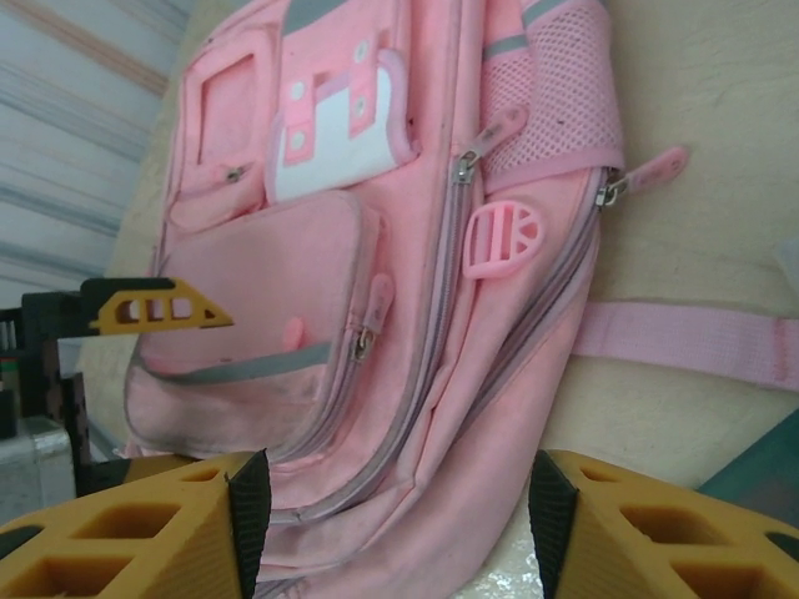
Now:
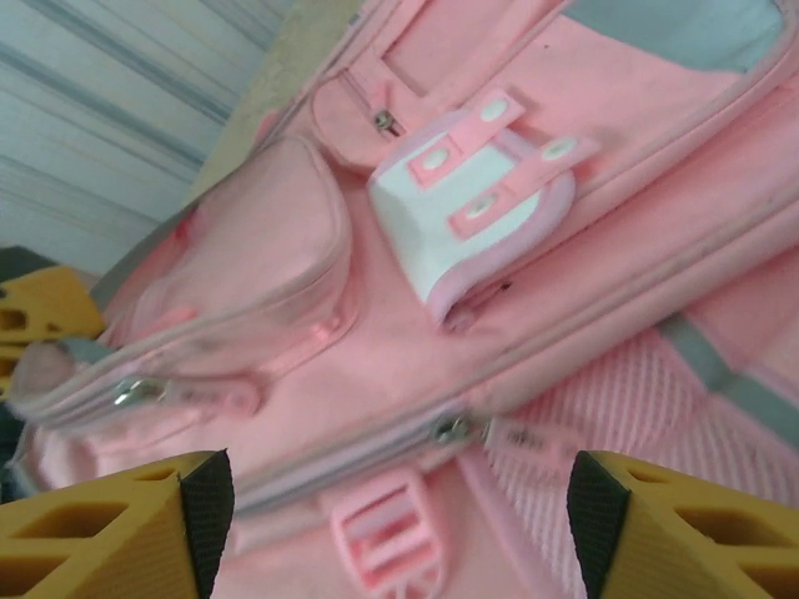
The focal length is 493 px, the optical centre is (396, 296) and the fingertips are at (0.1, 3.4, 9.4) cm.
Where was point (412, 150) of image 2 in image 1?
[277, 156]
